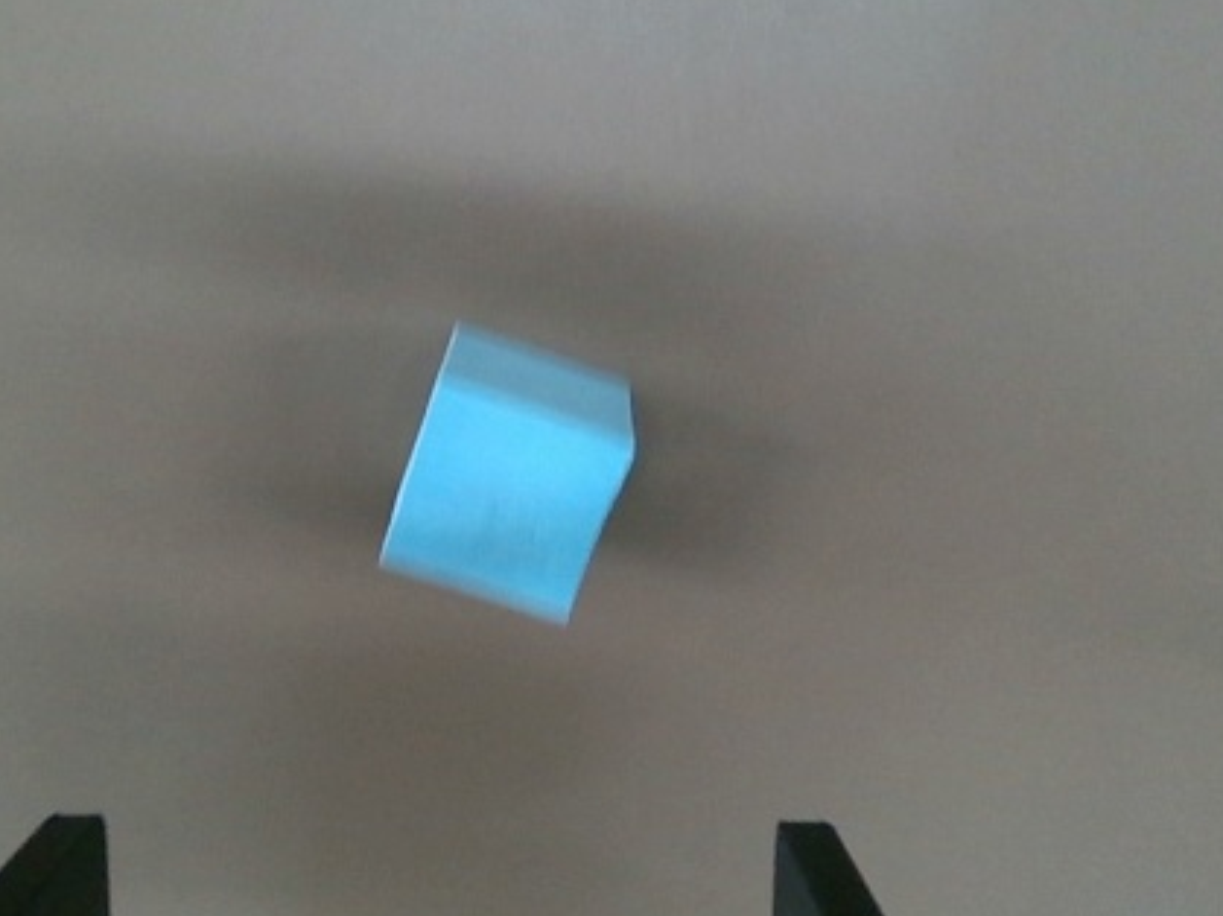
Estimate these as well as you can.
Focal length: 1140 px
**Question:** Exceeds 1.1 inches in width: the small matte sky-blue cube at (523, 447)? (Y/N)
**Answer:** Y

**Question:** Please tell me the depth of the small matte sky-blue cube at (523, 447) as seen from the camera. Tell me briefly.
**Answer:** Roughly 13 inches.

